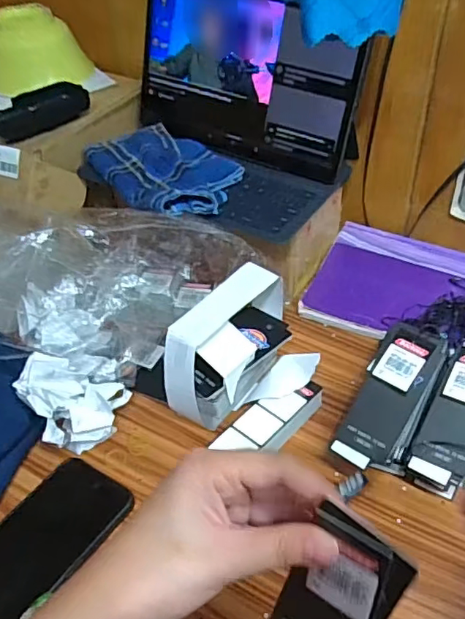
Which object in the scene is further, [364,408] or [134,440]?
[134,440]

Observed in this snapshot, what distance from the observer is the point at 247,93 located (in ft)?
2.076

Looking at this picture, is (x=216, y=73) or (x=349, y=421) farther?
(x=216, y=73)

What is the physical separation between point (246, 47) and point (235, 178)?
0.138 m

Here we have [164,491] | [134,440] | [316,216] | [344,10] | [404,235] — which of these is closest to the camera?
[164,491]

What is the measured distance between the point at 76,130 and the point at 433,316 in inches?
17.80

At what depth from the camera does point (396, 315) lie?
23.23 inches

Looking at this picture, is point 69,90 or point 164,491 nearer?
point 164,491

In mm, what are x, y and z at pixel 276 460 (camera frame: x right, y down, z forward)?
(19, 67, 230)

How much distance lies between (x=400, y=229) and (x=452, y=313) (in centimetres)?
14.8

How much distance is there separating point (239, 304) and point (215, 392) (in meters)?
0.083

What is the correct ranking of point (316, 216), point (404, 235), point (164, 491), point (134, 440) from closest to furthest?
point (164, 491) → point (134, 440) → point (316, 216) → point (404, 235)

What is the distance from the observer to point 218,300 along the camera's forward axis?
0.492 meters

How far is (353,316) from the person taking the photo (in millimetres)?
602

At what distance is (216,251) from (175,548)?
1.445 feet

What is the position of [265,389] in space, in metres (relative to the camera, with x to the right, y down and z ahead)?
(0.030, 0.074, 0.491)

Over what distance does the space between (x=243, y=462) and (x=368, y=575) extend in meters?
0.073

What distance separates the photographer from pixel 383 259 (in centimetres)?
65.4

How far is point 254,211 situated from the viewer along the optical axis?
58.2 centimetres

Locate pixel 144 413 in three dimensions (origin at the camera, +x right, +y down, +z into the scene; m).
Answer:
(-0.084, 0.101, 0.522)

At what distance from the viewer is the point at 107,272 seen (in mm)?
573

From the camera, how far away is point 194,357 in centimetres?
45.9

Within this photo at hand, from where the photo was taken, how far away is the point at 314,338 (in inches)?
23.26
